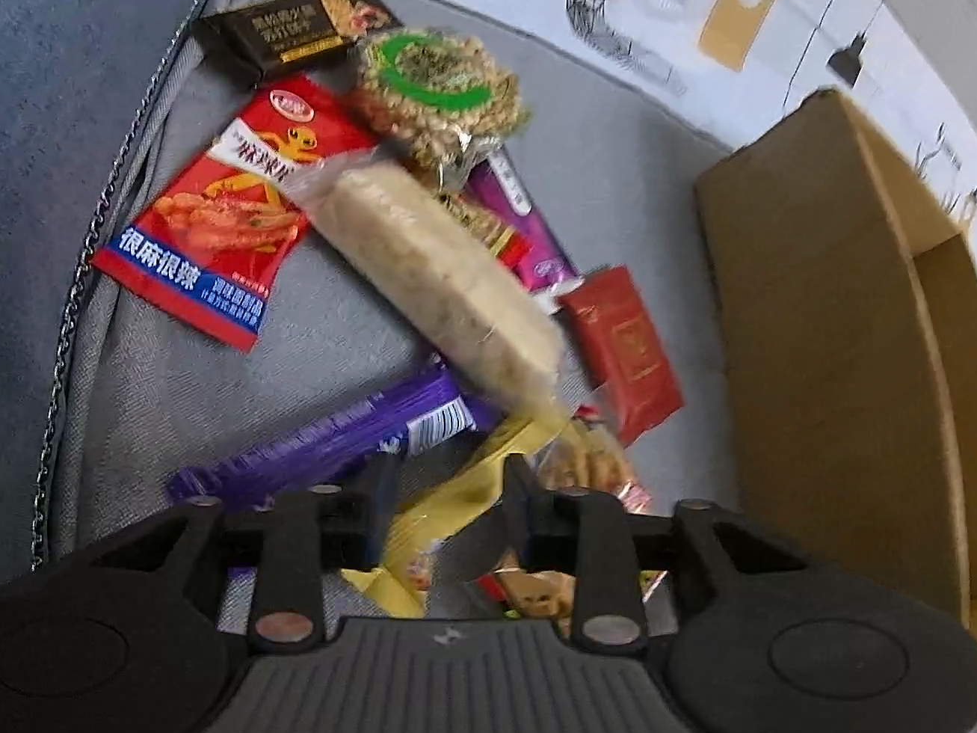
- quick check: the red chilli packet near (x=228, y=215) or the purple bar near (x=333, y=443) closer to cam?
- The purple bar is closest.
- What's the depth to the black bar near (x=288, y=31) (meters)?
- I'd estimate 0.227 meters.
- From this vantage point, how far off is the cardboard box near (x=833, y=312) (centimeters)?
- Maybe 24.4 centimeters.
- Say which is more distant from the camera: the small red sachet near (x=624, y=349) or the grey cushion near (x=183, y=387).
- I'd go with the small red sachet.
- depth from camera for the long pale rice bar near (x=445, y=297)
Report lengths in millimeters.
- Depth: 202 millimeters.
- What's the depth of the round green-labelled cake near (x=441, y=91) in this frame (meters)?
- It's about 0.232 meters away.
